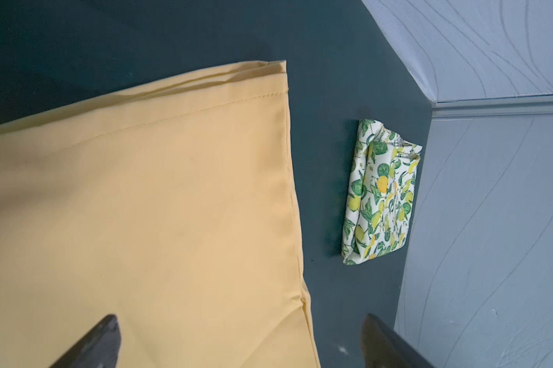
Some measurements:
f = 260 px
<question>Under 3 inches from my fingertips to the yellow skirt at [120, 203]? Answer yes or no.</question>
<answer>no</answer>
